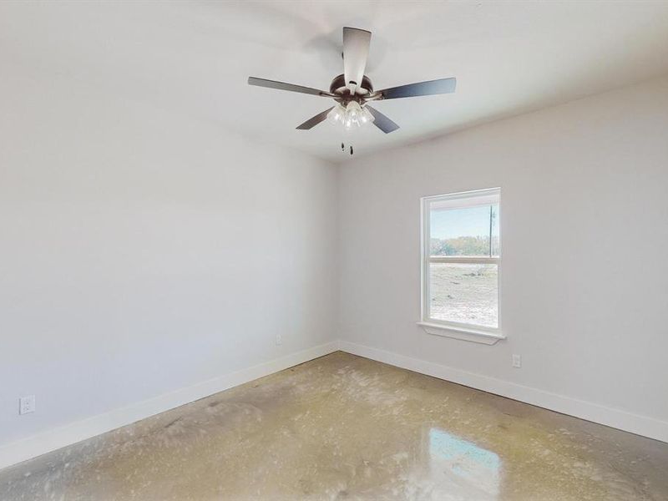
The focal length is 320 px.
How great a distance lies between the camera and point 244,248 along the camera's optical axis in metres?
3.35

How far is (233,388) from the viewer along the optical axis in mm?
3142

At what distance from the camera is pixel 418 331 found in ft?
12.1

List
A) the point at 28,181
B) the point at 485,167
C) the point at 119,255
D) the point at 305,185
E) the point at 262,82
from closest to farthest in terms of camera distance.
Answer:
the point at 262,82, the point at 28,181, the point at 119,255, the point at 485,167, the point at 305,185

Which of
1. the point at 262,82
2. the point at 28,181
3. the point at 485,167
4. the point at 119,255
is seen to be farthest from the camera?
the point at 485,167

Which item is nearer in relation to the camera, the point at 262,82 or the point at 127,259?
the point at 262,82

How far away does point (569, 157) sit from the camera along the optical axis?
279cm

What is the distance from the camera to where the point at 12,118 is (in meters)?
1.99

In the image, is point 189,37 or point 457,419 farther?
point 457,419

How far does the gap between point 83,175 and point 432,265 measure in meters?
3.40

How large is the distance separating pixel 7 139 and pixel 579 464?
425cm

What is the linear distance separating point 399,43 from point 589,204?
2.04m

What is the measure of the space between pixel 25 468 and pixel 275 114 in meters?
3.12

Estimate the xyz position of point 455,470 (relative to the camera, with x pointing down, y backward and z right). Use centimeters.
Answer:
(137, -202, 75)

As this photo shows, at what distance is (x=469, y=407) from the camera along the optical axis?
285cm

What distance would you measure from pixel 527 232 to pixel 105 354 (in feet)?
12.2

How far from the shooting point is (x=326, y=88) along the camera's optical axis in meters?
2.41

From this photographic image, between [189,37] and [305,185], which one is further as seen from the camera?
[305,185]

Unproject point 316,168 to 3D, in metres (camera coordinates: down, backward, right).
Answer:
(-1.09, -4.20, -0.23)

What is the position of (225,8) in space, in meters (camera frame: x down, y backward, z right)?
(-1.27, -1.64, -0.57)

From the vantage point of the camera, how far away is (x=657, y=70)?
235 cm

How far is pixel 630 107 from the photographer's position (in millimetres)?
2551

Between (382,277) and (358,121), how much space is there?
231 cm
